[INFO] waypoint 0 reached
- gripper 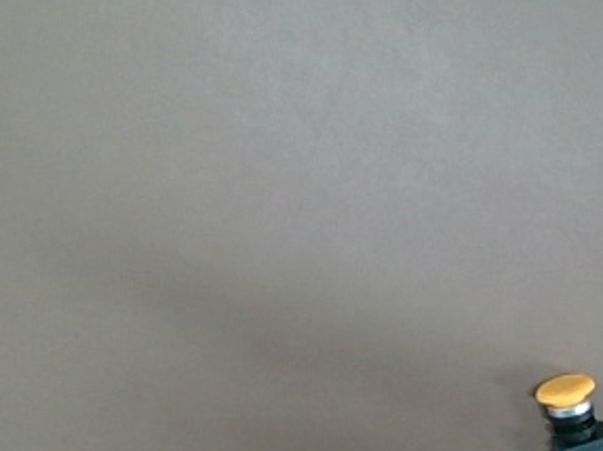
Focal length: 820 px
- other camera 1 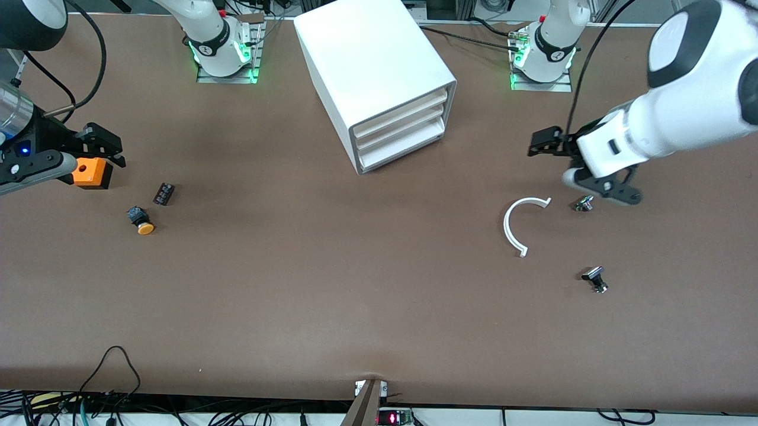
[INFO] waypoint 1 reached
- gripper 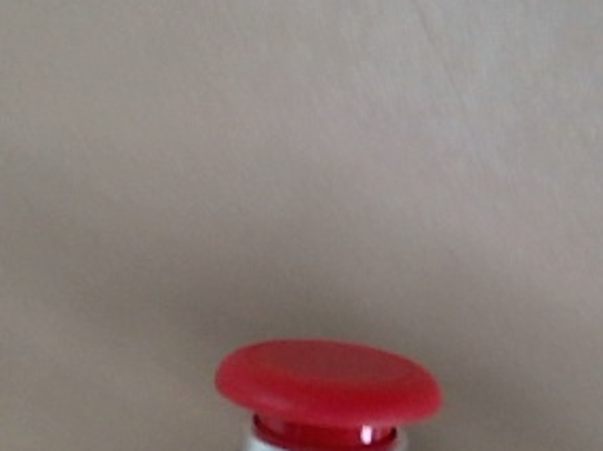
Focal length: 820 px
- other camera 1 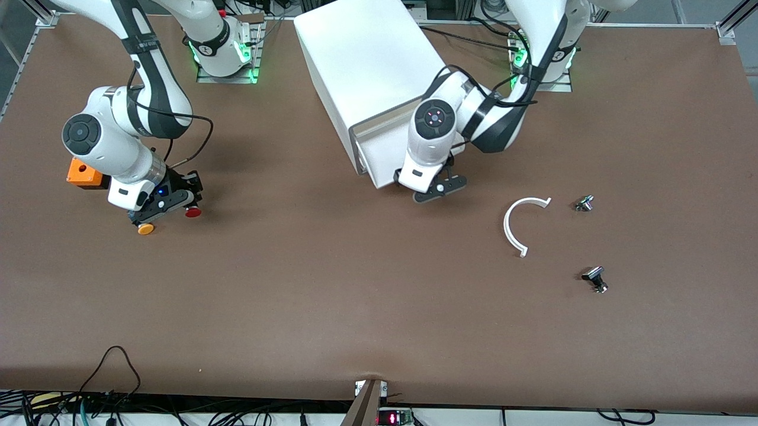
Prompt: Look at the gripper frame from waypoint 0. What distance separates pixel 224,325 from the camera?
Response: 56.1 centimetres

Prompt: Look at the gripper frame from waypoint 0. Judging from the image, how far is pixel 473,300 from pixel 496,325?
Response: 2.4 centimetres

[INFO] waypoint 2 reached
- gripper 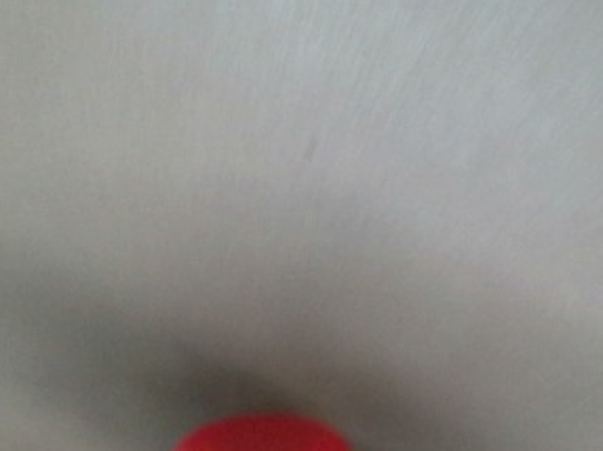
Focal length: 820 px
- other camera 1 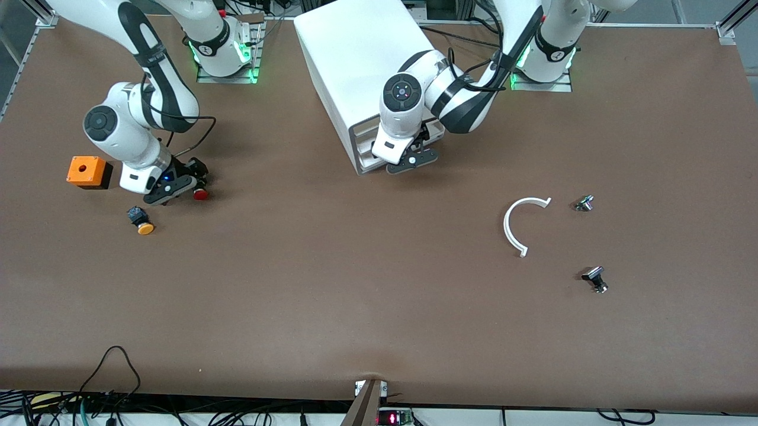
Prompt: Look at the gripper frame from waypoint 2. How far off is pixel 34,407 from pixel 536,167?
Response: 12.9 centimetres

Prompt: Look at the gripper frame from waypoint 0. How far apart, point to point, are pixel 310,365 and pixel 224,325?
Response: 6.5 centimetres

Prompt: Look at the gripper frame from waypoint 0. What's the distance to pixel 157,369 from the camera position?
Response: 56.7 centimetres

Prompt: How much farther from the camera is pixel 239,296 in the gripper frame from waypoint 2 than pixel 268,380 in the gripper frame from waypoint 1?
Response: 5.0 centimetres

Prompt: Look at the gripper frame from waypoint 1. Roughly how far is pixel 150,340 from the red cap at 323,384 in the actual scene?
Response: 12.9 centimetres

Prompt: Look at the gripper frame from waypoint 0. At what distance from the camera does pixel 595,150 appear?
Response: 53.3 centimetres

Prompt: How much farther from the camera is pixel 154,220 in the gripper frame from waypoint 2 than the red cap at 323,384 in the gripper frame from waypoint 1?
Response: 5.2 centimetres

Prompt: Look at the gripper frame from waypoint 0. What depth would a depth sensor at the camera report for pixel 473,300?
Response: 54.5 centimetres

